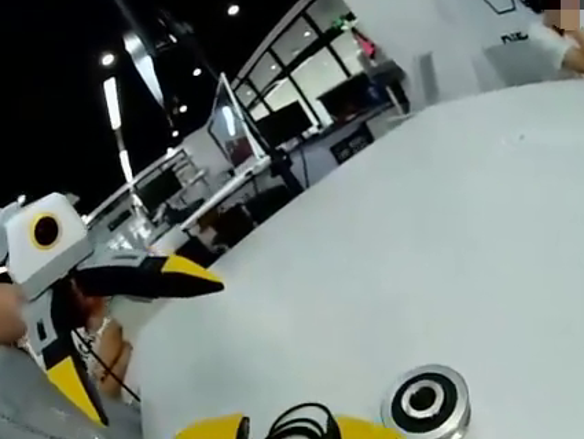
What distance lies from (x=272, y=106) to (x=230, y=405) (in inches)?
192.11

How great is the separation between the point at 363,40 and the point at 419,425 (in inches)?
105.24

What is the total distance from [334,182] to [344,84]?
9.960ft

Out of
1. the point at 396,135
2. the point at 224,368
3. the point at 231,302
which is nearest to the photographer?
the point at 224,368

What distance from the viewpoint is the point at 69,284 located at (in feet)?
0.646

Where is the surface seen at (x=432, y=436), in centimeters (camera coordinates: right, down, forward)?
(5.9, 8.6, 8.4)

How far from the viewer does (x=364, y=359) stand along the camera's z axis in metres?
0.166

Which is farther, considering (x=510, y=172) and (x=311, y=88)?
(x=311, y=88)

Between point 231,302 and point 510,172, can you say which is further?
point 231,302

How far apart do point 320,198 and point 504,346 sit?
0.475m

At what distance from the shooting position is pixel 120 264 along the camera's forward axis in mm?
199

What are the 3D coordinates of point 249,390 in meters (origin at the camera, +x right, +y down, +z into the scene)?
(-0.033, 0.129, 0.193)

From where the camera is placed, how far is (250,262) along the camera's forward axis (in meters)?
0.465

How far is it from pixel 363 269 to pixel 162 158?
5167 mm

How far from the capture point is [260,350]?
0.768ft

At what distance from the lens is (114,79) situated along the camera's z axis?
2203mm

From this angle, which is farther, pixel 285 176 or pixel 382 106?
pixel 382 106

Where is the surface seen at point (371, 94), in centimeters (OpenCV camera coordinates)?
(70.6, -115.6, 239.5)

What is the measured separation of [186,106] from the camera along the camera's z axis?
4.508 meters

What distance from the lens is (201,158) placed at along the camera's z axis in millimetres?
4782

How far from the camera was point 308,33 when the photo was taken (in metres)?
3.272

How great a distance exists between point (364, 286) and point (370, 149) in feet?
1.987

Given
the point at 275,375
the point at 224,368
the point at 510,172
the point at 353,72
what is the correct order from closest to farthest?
1. the point at 275,375
2. the point at 224,368
3. the point at 510,172
4. the point at 353,72
